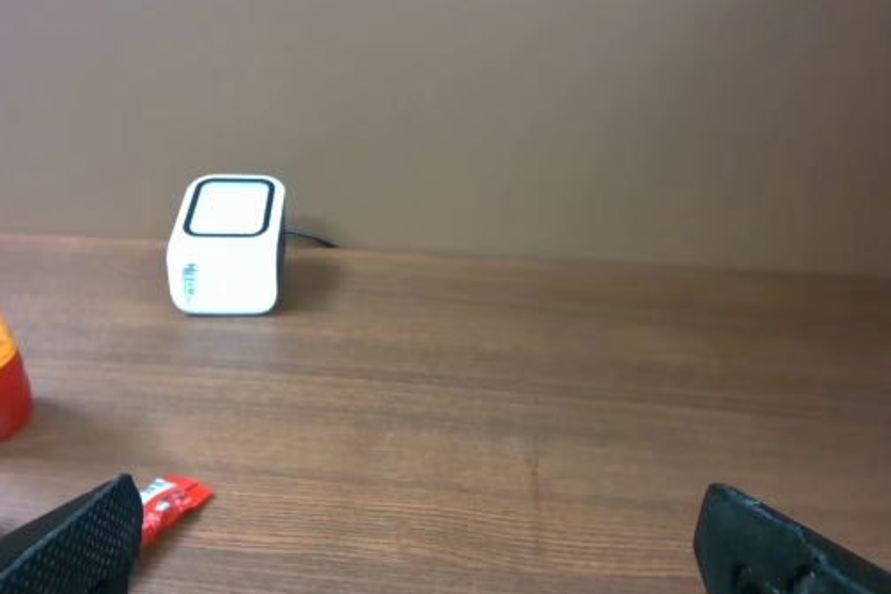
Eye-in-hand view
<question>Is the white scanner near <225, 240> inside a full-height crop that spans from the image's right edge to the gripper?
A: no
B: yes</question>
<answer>A</answer>
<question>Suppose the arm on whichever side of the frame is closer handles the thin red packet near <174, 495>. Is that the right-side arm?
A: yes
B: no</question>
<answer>B</answer>
